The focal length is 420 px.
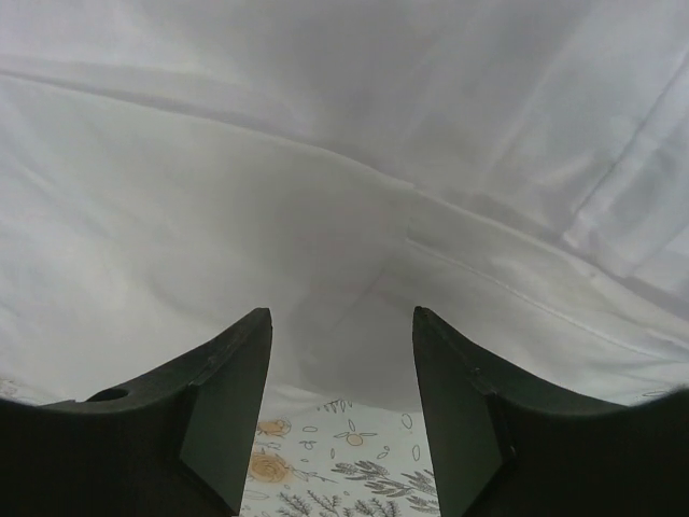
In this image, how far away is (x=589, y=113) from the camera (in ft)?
0.476

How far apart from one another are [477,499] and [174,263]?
6.52 inches

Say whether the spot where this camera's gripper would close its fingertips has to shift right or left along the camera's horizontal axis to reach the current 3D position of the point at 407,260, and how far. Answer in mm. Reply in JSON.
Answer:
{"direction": "right", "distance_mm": 28}

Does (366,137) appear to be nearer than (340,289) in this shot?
Yes

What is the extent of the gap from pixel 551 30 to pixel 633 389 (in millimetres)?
161

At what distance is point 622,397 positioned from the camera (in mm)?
197

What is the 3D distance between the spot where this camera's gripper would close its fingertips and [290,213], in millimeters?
54

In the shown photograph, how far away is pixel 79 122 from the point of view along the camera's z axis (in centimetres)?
17.3

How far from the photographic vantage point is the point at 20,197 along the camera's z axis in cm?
19.3

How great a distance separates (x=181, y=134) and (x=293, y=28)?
61 millimetres

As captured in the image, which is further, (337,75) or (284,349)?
(284,349)

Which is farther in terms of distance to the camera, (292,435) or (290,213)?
(292,435)

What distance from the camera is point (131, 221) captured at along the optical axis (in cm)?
19.1

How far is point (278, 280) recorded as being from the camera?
0.194m

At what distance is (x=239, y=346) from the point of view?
105mm

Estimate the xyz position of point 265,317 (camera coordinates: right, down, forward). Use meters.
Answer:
(-0.026, 0.017, 0.137)

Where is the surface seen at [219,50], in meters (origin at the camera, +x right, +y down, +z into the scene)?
(-0.046, -0.077, 0.153)

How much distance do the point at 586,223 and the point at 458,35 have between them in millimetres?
85

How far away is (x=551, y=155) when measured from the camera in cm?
15.3

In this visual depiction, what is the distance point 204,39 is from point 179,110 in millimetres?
28

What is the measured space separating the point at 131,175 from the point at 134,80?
39 millimetres

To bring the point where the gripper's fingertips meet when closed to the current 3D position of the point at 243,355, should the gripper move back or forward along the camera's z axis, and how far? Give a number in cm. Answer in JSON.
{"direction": "back", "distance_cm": 4.2}

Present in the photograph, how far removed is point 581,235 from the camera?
165mm

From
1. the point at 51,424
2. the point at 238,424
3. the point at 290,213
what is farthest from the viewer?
the point at 290,213

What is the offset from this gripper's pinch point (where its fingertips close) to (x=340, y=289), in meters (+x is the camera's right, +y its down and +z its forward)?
(-0.001, -0.007, 0.042)

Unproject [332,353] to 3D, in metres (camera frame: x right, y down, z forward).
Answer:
(-0.006, 0.045, 0.209)

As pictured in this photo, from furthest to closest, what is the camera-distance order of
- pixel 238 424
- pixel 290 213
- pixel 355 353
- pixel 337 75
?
pixel 355 353, pixel 290 213, pixel 337 75, pixel 238 424
